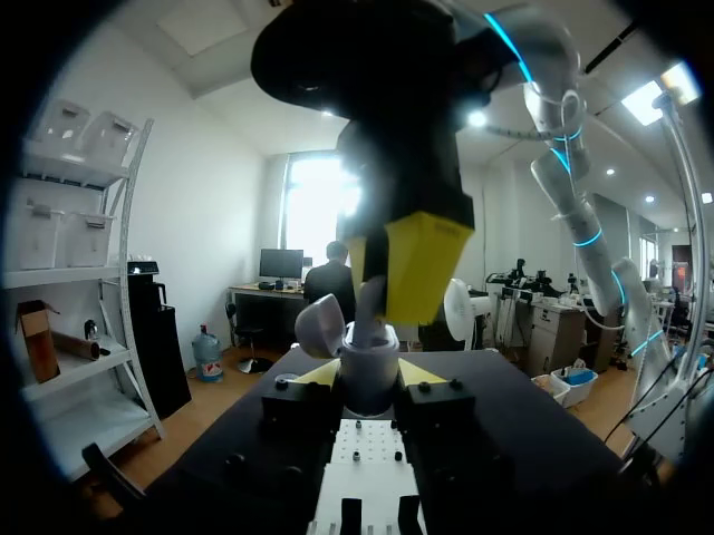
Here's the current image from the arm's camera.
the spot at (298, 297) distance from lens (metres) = 2.08
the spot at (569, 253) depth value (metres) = 2.18
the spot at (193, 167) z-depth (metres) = 1.53
